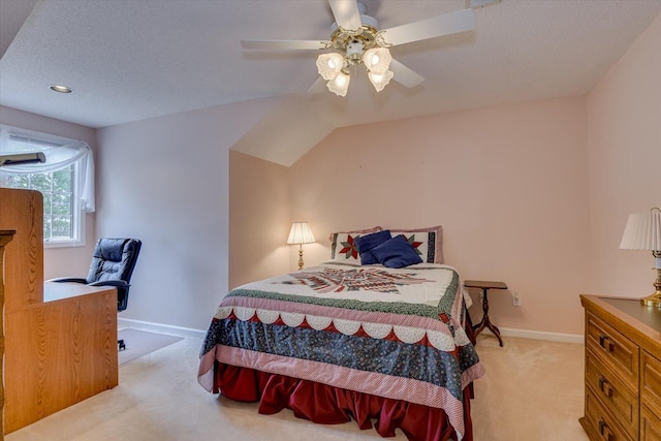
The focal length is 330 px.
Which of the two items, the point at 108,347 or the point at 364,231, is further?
the point at 364,231

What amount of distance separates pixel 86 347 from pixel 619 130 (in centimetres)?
431

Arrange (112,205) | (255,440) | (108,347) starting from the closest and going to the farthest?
(255,440) → (108,347) → (112,205)

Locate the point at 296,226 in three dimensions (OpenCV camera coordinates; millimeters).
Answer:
(-426, 79, 4164)

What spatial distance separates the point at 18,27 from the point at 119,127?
2.60m

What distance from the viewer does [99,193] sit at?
13.7 ft

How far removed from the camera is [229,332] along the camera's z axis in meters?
2.22

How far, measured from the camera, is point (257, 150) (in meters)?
3.71

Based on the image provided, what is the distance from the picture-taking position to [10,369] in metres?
1.91

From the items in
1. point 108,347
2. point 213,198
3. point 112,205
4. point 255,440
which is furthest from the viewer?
point 112,205

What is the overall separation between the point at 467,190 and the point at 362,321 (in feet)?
7.84

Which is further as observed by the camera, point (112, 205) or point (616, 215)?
point (112, 205)

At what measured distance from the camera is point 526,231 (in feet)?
11.2

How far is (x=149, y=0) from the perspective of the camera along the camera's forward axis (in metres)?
1.82

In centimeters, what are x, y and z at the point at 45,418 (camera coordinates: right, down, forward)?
(-176, 123, 203)

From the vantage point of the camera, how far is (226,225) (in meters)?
3.38

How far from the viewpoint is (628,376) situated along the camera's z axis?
1.39 m

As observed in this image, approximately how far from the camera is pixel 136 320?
386 cm

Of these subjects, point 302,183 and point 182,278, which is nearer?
point 182,278

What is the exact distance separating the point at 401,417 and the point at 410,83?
2.09 meters

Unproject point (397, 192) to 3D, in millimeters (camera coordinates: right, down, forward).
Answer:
(802, -336, 3951)

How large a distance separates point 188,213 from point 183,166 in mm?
521

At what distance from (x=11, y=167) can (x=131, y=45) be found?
88.6 inches
